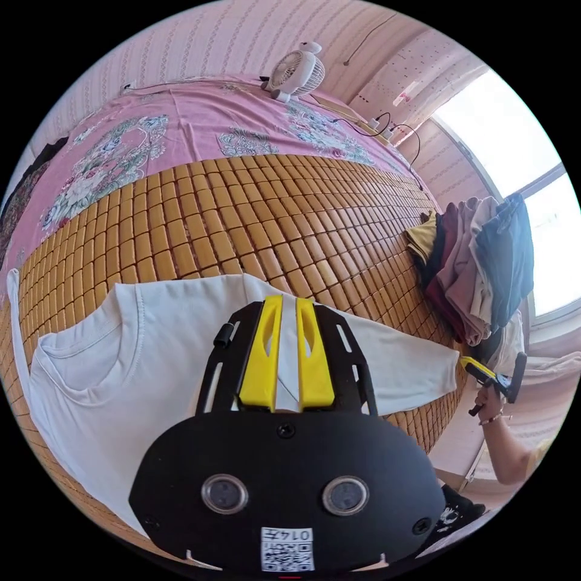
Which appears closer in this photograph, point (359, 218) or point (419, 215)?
point (359, 218)

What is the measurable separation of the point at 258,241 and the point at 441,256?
443 mm

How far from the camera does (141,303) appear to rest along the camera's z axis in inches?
5.82

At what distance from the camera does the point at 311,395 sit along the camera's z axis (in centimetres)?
6.2

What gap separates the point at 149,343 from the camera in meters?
0.150

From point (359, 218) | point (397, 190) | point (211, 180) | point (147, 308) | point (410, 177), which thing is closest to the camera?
point (147, 308)

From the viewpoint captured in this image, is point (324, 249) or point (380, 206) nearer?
point (324, 249)

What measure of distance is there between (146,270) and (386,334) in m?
0.389

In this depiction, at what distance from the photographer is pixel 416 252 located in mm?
363

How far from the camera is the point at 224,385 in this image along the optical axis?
0.206 feet

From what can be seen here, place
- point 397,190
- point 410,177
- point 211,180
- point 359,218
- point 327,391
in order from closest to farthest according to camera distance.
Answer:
point 327,391
point 211,180
point 359,218
point 397,190
point 410,177

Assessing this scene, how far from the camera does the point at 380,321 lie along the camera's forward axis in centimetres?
28.2

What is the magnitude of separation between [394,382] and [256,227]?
1.183 ft

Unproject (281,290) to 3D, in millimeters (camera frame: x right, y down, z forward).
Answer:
(-13, -8, 228)

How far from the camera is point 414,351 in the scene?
11.72 inches

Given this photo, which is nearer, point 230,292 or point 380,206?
point 230,292

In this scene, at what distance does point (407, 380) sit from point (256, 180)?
0.483 meters

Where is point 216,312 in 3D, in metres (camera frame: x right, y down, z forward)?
(-0.089, 0.019, 0.189)

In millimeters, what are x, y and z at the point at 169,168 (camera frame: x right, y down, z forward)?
(-221, -231, 205)

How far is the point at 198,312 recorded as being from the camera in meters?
0.181

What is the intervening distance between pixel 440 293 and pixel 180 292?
0.494 m

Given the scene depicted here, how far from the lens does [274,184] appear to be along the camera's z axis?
0.886ft

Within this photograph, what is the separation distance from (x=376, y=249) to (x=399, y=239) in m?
0.120
